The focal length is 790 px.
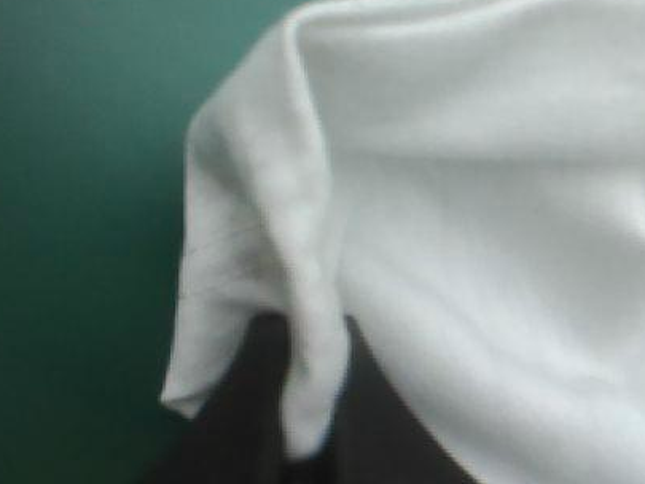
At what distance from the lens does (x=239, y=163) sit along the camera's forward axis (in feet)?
0.391

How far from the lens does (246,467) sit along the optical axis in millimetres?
79

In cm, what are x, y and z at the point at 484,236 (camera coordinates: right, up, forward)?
(2.6, 0.1, 12.8)

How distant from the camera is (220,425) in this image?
8.7 centimetres

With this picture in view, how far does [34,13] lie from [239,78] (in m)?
0.032

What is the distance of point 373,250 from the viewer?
0.126 m

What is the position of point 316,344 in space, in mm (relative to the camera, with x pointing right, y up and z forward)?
(-1, -14, 107)

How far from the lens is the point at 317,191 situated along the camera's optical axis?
4.81 inches

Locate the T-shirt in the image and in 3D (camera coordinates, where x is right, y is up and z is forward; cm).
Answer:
[548,220], at (3.6, 0.4, 12.7)

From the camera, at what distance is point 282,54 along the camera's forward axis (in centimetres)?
11.9

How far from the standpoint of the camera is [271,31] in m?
0.118

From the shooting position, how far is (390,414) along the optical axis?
0.295 ft

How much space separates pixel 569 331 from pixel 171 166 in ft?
0.225

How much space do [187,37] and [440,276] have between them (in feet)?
0.180

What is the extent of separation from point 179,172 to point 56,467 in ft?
0.156
